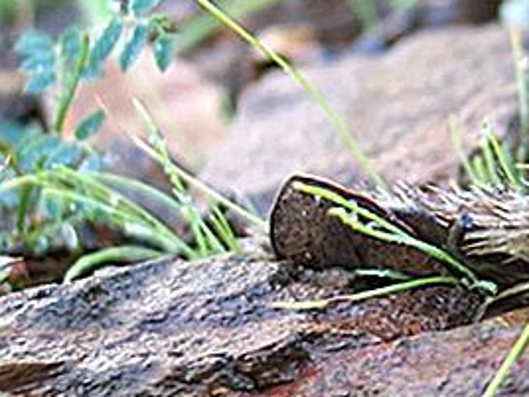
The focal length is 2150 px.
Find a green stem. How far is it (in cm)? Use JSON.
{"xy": [492, 386], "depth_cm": 30.8}
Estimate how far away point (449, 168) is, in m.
0.413
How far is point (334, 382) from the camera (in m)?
0.324
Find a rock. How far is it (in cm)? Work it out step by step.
Position in the image: (381, 115)
Opposite edges: (208, 166), (512, 72)
Size in pixels = sqrt((512 - 208)^2 + (166 - 72)^2) = 318 px
Physical size ≈ 6.8 cm
Depth = focal length * physical size / size in pixels = 2150 * 6.8 / 318 = 46.0 cm
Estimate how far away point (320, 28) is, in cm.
61.2
